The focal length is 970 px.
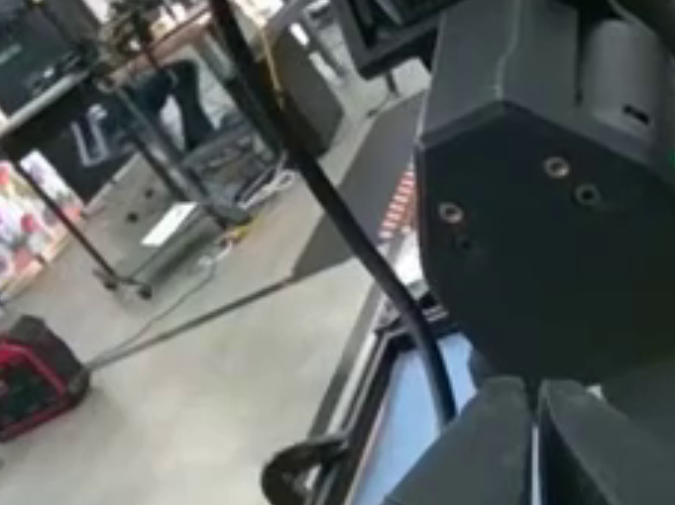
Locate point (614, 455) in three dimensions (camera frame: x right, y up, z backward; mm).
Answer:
(24, -17, -80)

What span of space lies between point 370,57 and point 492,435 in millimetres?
169

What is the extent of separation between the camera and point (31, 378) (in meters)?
4.49

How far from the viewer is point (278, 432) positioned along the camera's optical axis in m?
3.16

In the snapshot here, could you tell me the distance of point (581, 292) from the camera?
20.1 cm

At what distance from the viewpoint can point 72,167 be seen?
5332mm

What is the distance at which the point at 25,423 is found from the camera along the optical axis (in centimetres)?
458.7

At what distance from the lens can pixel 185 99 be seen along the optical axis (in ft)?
17.56

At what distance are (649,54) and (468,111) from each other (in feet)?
0.17

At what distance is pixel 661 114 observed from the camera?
0.649ft

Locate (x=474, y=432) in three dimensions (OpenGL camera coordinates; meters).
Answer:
(0.013, -0.016, -0.087)

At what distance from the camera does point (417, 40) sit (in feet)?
0.77

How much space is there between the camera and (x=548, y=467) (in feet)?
0.29

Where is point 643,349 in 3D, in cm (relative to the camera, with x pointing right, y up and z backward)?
(6.7, -2.1, -20.4)

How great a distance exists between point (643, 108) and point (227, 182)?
5.29 metres

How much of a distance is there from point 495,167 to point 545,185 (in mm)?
11

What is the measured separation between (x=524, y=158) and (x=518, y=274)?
2.7cm
